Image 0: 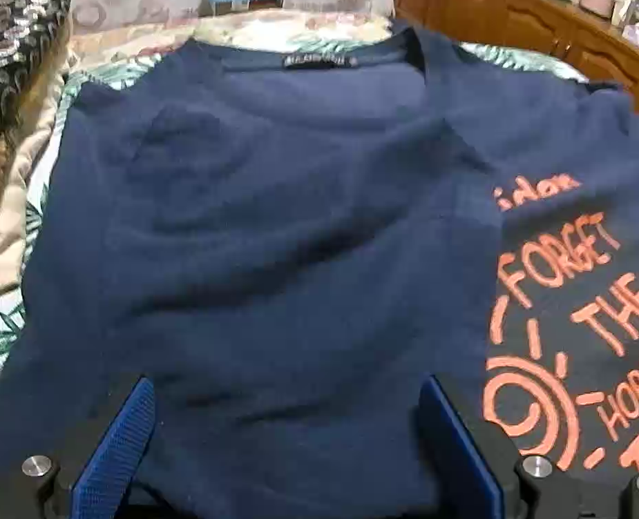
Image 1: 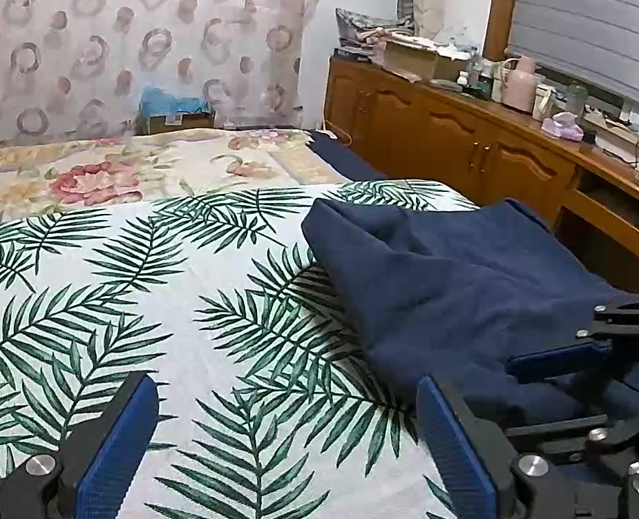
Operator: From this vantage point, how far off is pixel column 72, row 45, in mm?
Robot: 1492mm
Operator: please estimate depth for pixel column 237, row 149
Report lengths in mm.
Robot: 1318mm
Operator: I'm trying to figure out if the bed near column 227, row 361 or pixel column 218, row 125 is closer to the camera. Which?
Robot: the bed near column 227, row 361
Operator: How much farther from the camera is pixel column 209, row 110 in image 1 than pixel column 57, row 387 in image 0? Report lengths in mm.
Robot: 1743mm
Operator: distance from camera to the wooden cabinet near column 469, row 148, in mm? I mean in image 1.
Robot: 1574mm
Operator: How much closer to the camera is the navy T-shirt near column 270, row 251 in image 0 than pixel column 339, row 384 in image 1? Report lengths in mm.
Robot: 87mm
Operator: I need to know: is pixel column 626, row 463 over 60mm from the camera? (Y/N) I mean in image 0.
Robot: Y
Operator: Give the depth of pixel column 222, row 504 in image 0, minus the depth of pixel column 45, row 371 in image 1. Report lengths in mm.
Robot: -109mm
